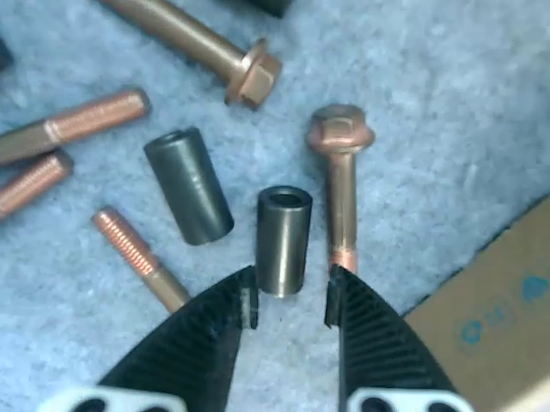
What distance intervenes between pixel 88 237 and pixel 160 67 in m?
0.07

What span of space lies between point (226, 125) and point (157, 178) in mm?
27

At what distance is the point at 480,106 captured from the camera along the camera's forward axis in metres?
0.12

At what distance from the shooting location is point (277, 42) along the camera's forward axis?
0.11 m

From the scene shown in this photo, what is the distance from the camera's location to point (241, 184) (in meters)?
0.13

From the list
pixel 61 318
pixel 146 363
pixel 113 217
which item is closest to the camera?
pixel 146 363

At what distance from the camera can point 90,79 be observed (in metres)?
0.12

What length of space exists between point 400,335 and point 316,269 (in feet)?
0.18

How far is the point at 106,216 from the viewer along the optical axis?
13.2cm

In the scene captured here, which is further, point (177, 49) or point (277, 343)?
point (277, 343)

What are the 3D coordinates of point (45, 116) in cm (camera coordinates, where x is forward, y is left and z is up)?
(12.3, 7.6, 2.9)

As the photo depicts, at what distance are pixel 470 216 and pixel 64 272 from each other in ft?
0.49

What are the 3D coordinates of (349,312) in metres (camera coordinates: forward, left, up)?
(0.101, -0.017, -0.028)

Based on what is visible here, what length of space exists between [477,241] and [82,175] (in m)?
0.14

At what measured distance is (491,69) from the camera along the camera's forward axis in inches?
4.42

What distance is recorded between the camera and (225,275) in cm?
14.7

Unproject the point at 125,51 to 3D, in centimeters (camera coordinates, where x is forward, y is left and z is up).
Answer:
(11.4, 4.6, 4.5)

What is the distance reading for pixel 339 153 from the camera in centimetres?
11.4

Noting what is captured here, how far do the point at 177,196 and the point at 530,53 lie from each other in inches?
4.37

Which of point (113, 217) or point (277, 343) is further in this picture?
point (277, 343)

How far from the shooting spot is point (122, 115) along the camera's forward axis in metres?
0.12

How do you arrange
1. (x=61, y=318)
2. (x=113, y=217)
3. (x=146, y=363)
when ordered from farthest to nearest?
(x=61, y=318) > (x=113, y=217) > (x=146, y=363)

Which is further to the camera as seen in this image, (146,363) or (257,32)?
(257,32)
